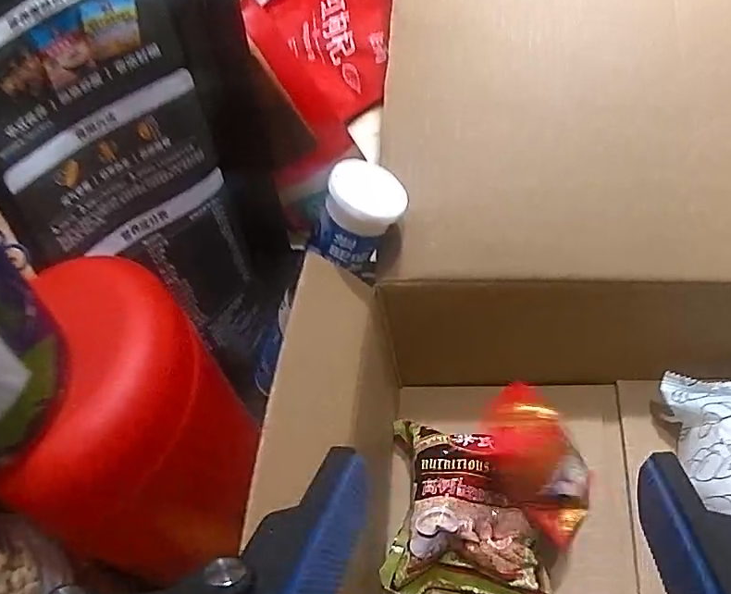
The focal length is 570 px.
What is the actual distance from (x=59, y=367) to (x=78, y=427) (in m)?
0.02

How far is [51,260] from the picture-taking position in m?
0.21

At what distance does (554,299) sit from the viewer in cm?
24.4

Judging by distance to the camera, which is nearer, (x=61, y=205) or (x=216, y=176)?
(x=61, y=205)

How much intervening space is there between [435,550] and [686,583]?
0.520ft

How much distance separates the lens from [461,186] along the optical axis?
245 mm

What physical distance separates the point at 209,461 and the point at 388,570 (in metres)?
0.09

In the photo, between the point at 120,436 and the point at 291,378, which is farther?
the point at 291,378

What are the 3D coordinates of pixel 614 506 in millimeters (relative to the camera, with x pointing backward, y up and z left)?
(-245, -104, -118)

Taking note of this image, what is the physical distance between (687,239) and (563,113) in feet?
0.27

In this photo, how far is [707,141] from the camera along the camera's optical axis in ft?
0.73

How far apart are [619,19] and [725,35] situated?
58mm

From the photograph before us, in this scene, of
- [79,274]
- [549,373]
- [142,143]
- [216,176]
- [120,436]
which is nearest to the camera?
[120,436]

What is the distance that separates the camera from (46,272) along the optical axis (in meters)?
0.20

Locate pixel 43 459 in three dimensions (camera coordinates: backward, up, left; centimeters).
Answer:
(-14.7, -4.6, 10.0)

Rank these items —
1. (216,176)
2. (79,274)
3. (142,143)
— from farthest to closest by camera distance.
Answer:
(216,176) > (142,143) > (79,274)

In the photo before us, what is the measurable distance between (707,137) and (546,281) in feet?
0.35

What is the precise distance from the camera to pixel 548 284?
238 millimetres

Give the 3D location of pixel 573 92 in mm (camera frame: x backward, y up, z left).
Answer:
(-238, 96, -92)

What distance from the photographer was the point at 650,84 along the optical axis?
230mm

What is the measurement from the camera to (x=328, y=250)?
236 mm

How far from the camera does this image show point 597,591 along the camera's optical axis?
0.729 ft

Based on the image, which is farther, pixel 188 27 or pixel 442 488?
pixel 442 488
